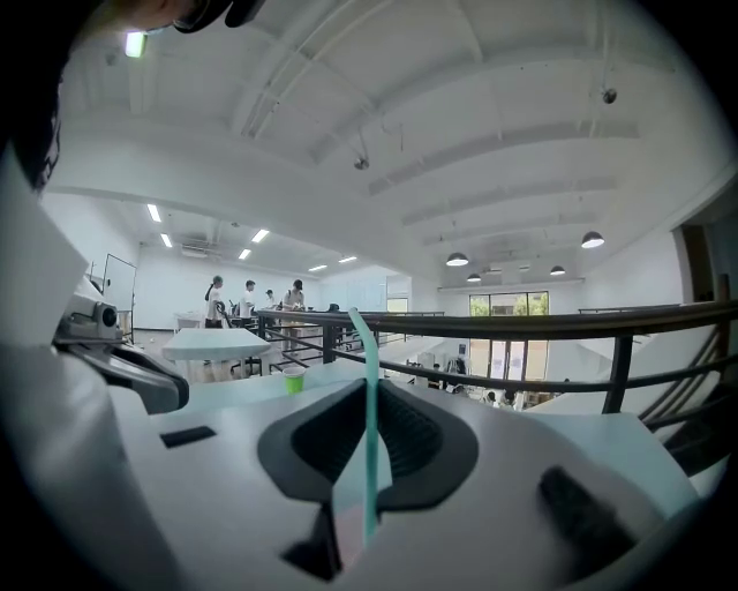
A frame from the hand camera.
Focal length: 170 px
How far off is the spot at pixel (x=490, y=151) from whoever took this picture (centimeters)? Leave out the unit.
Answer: 217.6
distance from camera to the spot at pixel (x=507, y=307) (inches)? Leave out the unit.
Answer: 229.6
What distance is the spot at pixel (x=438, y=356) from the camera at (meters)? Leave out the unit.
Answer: 8.108
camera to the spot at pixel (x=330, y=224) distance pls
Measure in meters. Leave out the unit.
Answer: 3.242
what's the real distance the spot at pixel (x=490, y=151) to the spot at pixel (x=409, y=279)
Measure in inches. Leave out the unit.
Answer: 166.0
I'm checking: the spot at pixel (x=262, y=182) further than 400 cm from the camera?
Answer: No
